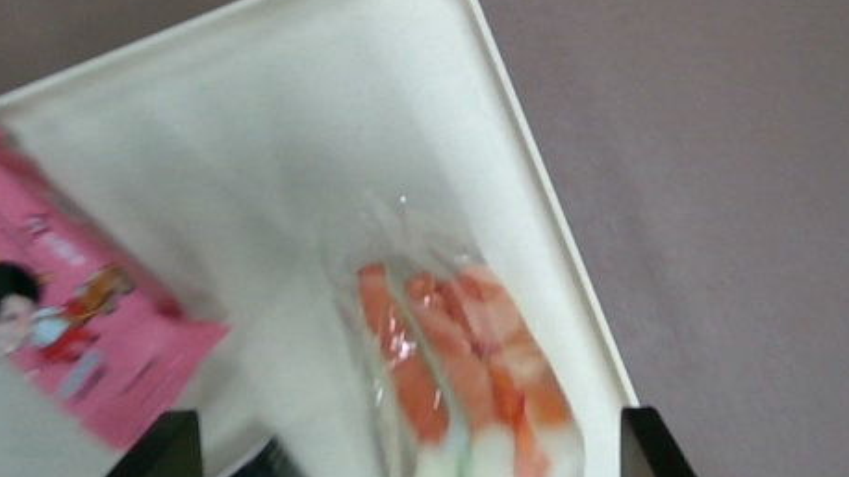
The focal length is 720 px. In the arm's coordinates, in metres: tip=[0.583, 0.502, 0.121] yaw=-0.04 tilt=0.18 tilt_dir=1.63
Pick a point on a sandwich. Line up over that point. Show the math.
Sandwich: at (464, 438)
Where the gripper would land: (443, 331)
Offset right in the picture ≈ 0.006 m
Offset up in the picture ≈ -0.037 m
Picture right, in the arm's axes = (cos(yaw), sin(yaw)) = (cos(-0.04), sin(-0.04)) = (0.999, -0.040)
Picture up, in the arm's axes = (-sin(yaw), cos(yaw)) = (0.040, 0.999)
Move = offset right × picture right + offset up × picture up = 0.006 × (0.999, -0.040) + (-0.037) × (0.040, 0.999) = (0.005, -0.037) m
Goal = tip + move = (0.583, 0.502) + (0.005, -0.037) = (0.588, 0.465) m
Distance to move = √(0.005² + (-0.037)²) = 0.037 m
Already lined up (within 0.02 m)? 0.037 ≥ 0.02, so no
